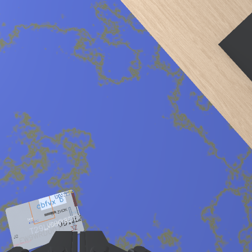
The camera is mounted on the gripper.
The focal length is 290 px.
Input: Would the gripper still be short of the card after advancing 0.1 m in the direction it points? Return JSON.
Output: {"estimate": true}
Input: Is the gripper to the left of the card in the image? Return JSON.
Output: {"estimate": false}
